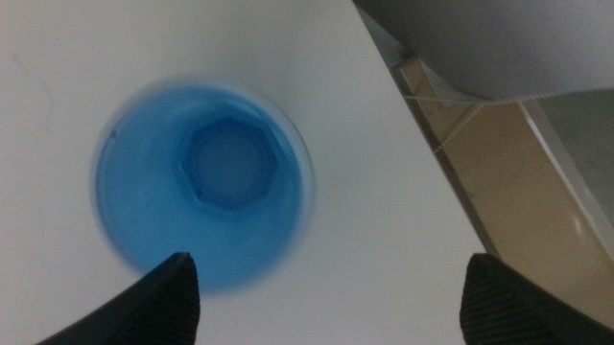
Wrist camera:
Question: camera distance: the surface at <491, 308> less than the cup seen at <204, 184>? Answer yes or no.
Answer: yes

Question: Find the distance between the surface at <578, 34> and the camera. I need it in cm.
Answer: It's about 27.5 centimeters away.

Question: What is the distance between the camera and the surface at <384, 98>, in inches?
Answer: Roughly 8.5 inches from the viewpoint.

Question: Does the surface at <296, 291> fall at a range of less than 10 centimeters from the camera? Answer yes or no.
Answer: no

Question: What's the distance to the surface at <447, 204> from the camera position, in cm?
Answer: Roughly 22.2 centimeters.

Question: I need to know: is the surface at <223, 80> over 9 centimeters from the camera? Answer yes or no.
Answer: yes

